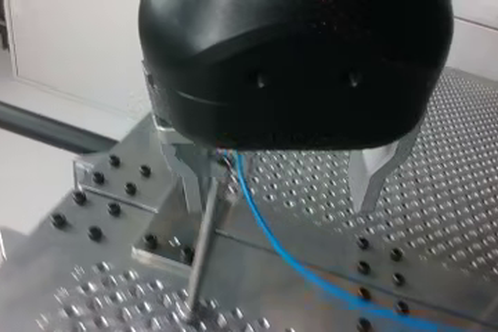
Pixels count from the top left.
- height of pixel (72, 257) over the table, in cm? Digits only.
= 0.0
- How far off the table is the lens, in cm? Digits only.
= 25.1
